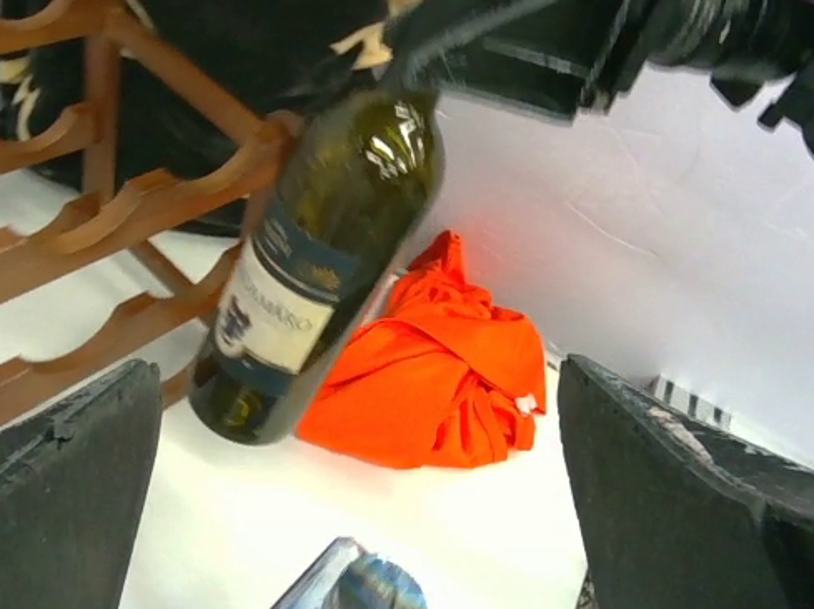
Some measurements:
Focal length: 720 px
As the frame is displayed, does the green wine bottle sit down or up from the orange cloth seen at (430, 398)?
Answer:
up
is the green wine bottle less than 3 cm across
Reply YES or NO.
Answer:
NO
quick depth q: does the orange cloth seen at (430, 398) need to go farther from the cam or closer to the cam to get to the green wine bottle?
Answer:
closer
